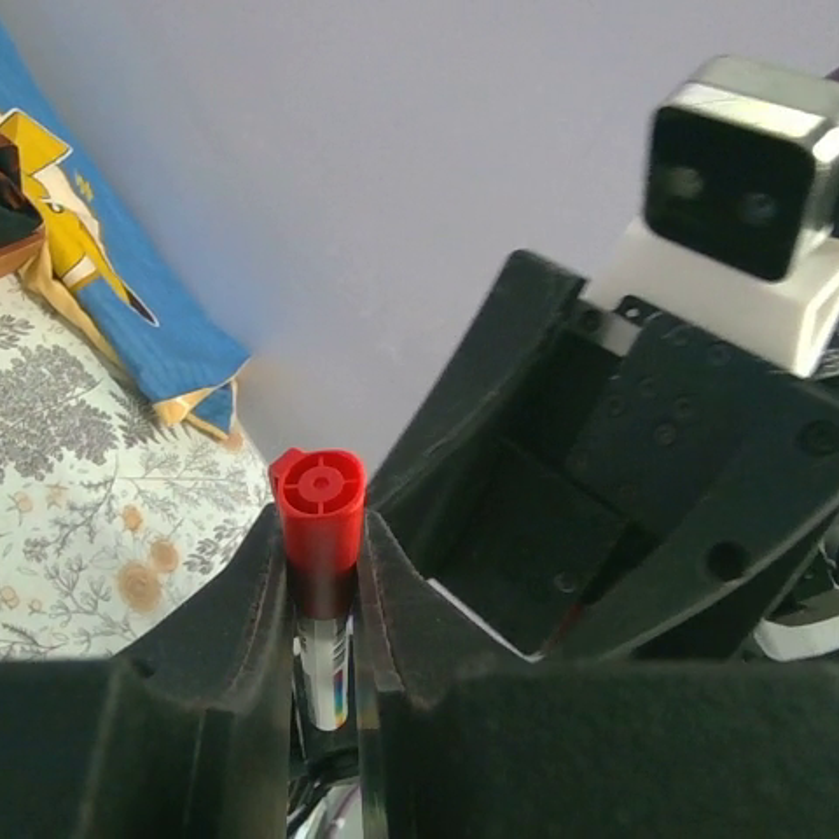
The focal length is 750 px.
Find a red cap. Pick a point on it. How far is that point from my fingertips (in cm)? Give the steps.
Where the fingertips would meet: at (328, 522), depth ~ 14.9 cm
Red cap: at (317, 479), depth ~ 10.3 cm
Ahead = object depth - fingertip depth = 10.3 - 14.9 = -4.6 cm
Right of the fingertips ~ -0.1 cm
Down from the fingertips ~ -1.2 cm
Total distance = sqrt(ahead**2 + right**2 + down**2) = sqrt((-4.6)**2 + (-0.1)**2 + (-1.2)**2) = 4.8 cm
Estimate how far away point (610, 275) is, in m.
0.21
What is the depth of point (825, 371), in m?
0.23
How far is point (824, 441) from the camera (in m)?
0.16
